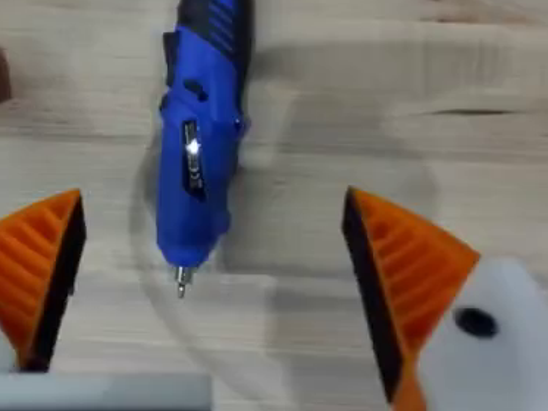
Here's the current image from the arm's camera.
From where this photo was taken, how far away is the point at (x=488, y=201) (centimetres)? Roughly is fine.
39 centimetres

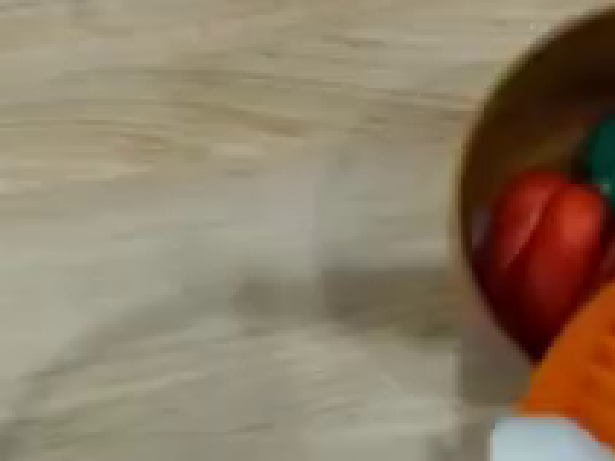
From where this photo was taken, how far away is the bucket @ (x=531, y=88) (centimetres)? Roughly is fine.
44 centimetres

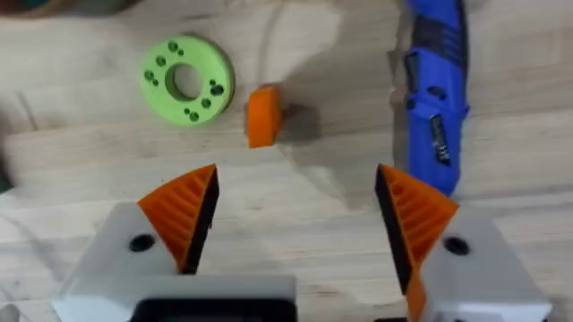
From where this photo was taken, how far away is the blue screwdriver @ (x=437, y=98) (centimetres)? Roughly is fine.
28 centimetres

